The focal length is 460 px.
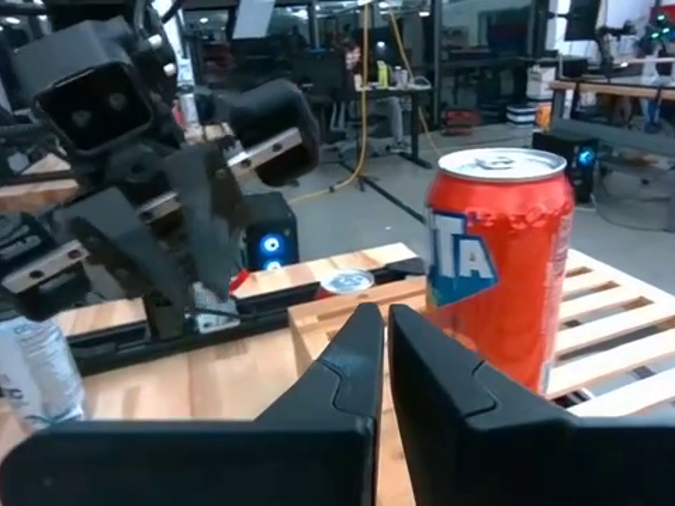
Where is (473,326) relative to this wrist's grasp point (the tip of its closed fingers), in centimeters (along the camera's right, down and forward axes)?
(4.9, 1.6, 9.9)

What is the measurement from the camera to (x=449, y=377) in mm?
69

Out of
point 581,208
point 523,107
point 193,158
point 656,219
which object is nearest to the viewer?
point 193,158

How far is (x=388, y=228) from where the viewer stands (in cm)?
321.8

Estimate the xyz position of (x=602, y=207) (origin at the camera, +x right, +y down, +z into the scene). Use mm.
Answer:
(1921, -331, 3226)

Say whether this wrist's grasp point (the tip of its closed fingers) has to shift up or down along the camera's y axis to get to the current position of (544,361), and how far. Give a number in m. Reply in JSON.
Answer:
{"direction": "down", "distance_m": 0.035}

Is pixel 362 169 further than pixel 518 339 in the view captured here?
Yes

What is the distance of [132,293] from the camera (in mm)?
244

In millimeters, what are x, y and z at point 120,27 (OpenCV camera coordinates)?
(-116, -121, 244)

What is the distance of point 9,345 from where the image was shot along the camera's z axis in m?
0.389

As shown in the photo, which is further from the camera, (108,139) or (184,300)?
(108,139)

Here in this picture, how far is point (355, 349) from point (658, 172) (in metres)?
3.614

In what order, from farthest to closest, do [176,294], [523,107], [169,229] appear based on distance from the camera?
[523,107] → [169,229] → [176,294]

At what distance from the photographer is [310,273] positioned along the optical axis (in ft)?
2.517

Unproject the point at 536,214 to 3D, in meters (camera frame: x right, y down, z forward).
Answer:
(0.082, -0.016, 0.185)

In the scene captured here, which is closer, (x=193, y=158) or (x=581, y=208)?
(x=193, y=158)

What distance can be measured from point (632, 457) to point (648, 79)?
12.061 feet

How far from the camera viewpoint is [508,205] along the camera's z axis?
0.184 m

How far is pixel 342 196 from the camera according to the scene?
400.3 cm

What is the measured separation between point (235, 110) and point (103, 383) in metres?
0.447

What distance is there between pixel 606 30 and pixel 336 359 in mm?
4058

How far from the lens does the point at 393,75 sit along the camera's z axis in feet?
15.111

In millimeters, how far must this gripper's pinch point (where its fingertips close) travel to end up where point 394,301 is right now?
238

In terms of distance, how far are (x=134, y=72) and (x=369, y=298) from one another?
214mm

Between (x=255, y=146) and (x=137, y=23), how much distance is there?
0.321 ft

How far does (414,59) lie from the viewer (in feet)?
16.145

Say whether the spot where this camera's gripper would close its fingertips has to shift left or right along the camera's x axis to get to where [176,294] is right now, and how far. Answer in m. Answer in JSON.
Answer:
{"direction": "left", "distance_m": 0.084}
